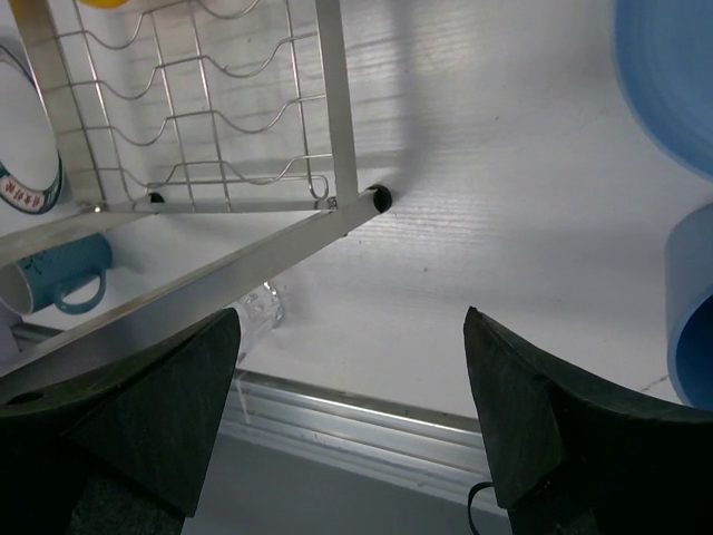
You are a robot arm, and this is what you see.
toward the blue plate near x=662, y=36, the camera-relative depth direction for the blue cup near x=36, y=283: closer
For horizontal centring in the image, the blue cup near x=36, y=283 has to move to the right.
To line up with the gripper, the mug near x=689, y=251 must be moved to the left in this image.
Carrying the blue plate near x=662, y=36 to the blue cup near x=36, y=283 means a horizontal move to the left in the frame.
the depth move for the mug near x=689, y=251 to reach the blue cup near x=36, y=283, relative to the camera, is farther
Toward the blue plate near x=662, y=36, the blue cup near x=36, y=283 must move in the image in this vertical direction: up.
